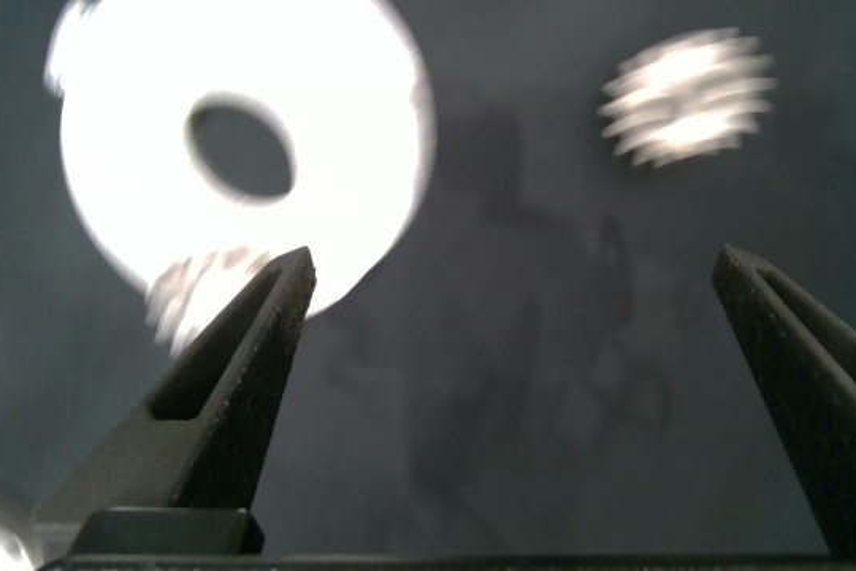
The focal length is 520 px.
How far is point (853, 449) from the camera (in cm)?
7.8
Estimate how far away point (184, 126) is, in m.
0.200
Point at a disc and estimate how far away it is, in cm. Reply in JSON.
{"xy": [349, 95], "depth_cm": 19.4}
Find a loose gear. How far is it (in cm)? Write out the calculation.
Pixel: (690, 95)
Edge pixels: (605, 117), (766, 76)
Size in pixels = √((766 − 605)² + (117 − 76)²) = 166 px
True size ≈ 6.4 cm
Depth = focal length × true size / size in pixels = 520 × 6.4 / 166 = 20.0 cm
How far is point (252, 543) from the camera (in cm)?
6.3
